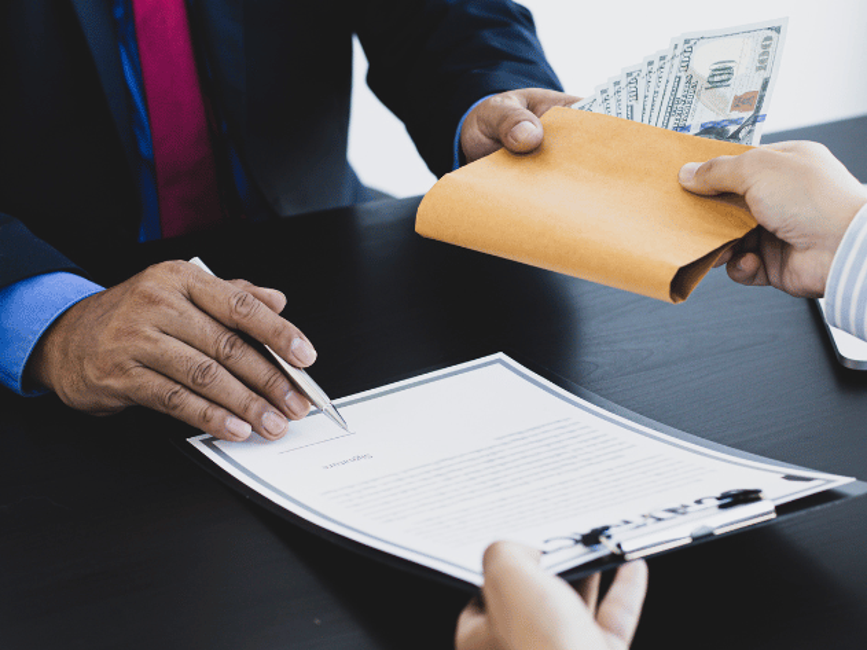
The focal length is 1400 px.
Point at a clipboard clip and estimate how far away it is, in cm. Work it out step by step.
Location: (687, 525)
Endpoints: (584, 544), (772, 503)
Size in the image = √((772 − 584)² + (544 − 503)²) = 192 px
Real size ≈ 8.7 cm
Depth = focal length × real size ÷ size in the image = 1400 × 8.7 ÷ 192 = 63.4 cm
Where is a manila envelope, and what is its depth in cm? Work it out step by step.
Location: (594, 206)
Endpoints: (426, 195), (753, 220)
Size in the image = √((753 − 426)² + (220 − 195)²) = 328 px
Real size ≈ 18.6 cm
Depth = focal length × real size ÷ size in the image = 1400 × 18.6 ÷ 328 = 79.4 cm
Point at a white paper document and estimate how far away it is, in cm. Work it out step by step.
Location: (493, 470)
Endpoints: (191, 443), (851, 481)
Size in the image = √((851 − 191)² + (481 − 443)²) = 661 px
Real size ≈ 33.5 cm
Depth = focal length × real size ÷ size in the image = 1400 × 33.5 ÷ 661 = 71.0 cm
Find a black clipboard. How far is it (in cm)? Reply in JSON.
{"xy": [719, 517], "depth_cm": 63.8}
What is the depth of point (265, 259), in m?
1.001
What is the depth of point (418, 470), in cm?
71.6
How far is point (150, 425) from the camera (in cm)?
80.9
